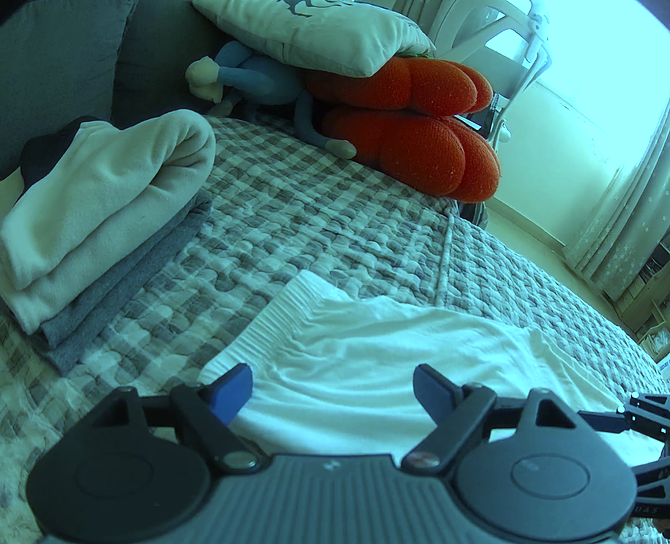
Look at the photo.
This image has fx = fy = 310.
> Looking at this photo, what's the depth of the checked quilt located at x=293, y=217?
Roughly 32.0 cm.
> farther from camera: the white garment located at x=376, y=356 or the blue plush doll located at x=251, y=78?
The blue plush doll.
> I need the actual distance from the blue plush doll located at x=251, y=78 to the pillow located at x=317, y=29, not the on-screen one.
Roughly 13.1 cm.
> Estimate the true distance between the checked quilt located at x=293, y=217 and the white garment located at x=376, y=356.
Roughly 18.7 cm.
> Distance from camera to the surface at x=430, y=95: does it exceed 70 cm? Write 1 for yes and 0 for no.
0
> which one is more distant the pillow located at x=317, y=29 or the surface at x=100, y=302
The pillow located at x=317, y=29.
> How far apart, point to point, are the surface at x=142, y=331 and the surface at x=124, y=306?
Roughly 2.7 cm.
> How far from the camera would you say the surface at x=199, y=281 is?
Roughly 21.8 cm.
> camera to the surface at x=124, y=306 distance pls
Roughly 18.2 cm.
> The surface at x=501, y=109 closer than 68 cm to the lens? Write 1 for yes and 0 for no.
0
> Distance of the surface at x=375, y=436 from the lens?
Roughly 14.8 cm.
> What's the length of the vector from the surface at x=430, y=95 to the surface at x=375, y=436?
Roughly 49.4 cm.
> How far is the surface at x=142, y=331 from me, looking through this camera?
Roughly 17.4 cm.
